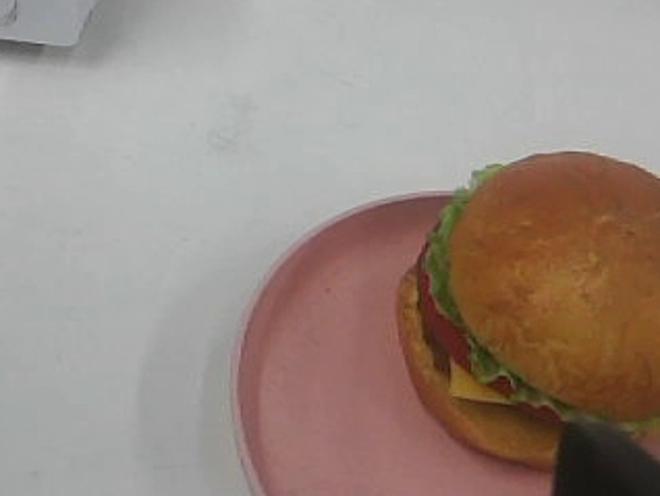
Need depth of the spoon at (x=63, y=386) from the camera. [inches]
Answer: not found
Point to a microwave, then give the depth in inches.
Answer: no microwave in view
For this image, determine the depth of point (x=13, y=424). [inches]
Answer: 15.1 inches
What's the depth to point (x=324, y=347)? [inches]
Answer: 16.1 inches
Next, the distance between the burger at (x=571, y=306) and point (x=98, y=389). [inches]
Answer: 7.2 inches
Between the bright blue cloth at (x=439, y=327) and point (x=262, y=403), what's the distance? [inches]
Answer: bright blue cloth not found
